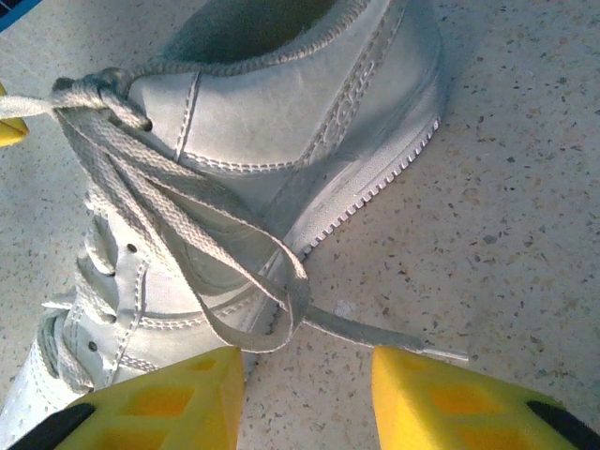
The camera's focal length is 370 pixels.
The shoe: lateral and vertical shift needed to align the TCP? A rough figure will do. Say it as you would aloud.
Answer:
left by two centimetres, up by five centimetres
